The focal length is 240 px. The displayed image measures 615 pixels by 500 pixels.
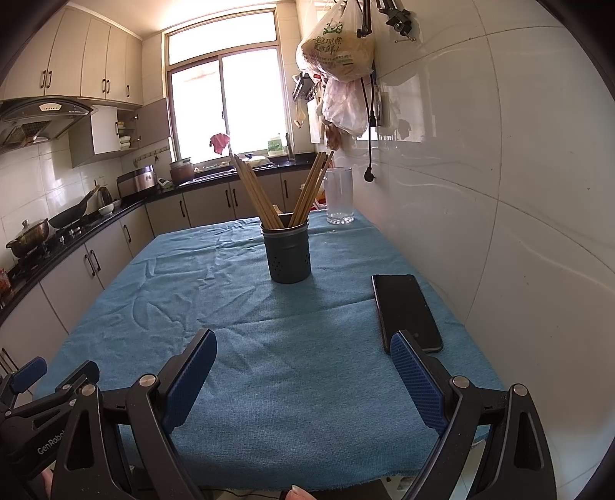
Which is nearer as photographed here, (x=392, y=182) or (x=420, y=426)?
(x=420, y=426)

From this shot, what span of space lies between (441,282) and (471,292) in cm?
11.0

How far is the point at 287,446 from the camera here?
166mm

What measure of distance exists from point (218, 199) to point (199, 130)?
0.93 metres

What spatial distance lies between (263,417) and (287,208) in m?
1.57

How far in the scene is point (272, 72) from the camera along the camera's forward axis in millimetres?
1638

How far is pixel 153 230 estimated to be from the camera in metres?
1.60

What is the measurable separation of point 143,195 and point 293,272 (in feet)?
5.76

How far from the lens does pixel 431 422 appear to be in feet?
0.20

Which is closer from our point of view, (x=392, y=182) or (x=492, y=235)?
(x=492, y=235)

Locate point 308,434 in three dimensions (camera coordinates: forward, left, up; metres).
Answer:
(0.176, -0.005, -0.153)

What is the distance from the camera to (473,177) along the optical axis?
12.79 inches

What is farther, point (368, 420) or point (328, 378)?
point (328, 378)

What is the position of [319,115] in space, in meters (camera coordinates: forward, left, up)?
(0.981, -0.079, 0.735)

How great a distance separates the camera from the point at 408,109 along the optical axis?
1.526ft

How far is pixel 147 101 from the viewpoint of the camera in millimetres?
1481

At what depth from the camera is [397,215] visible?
688mm

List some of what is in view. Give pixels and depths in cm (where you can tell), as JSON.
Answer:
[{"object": "clear glass pitcher", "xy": [339, 196]}, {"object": "holder", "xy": [289, 251], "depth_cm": 37.7}, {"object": "flat black phone", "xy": [407, 309], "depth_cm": 30.1}, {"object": "white tiled wall", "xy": [499, 193], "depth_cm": 26.9}]
